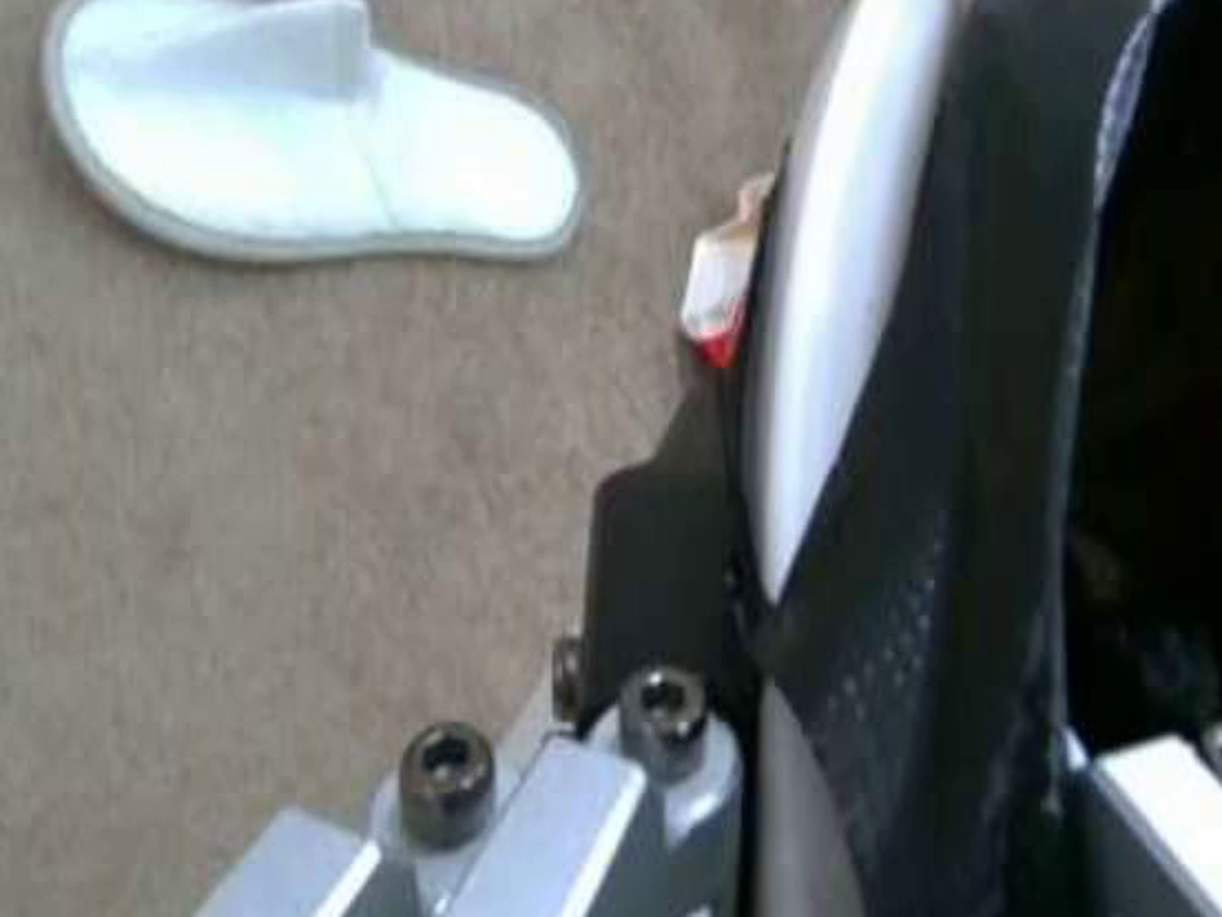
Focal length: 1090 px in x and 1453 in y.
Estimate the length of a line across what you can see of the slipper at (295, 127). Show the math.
Actual span ~ 26.6 cm
Edges: (47, 106), (569, 152)
Span in the image = sqrt((569 - 47)**2 + (152 - 106)**2) = 524 px
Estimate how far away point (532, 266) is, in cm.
60.6
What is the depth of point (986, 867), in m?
0.090
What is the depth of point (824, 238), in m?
0.115
